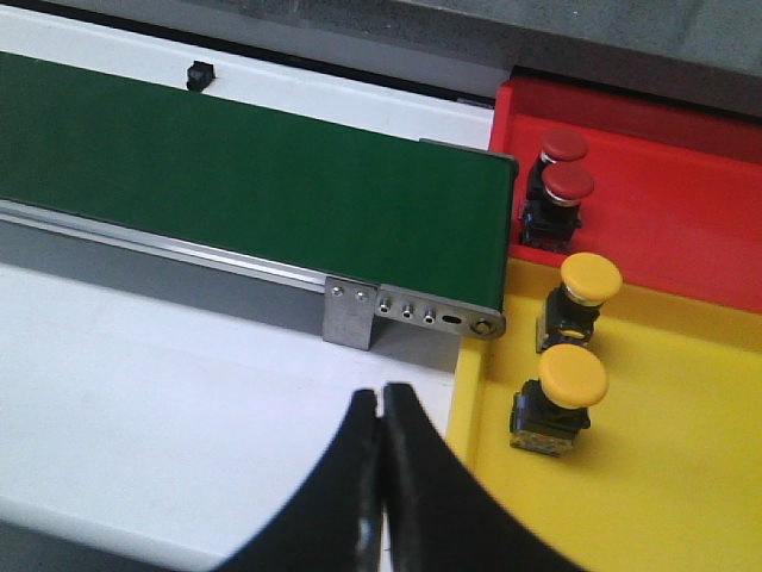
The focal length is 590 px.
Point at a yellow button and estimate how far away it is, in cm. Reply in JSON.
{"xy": [573, 375], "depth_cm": 31.7}
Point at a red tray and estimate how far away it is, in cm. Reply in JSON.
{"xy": [673, 211], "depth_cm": 53.1}
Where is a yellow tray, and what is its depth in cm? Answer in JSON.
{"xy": [657, 487], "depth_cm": 35.9}
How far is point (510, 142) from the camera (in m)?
0.57
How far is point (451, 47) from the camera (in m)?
0.57
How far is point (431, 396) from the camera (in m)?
0.39
